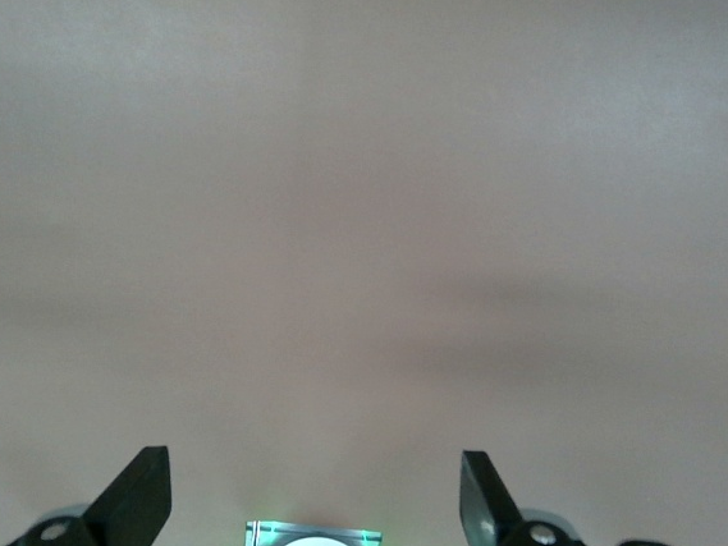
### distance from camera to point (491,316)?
0.626 meters

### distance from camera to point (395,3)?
0.528 meters

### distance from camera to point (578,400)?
0.663 meters

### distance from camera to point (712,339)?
0.648 meters

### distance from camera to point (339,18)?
0.530 meters

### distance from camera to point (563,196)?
0.590 meters

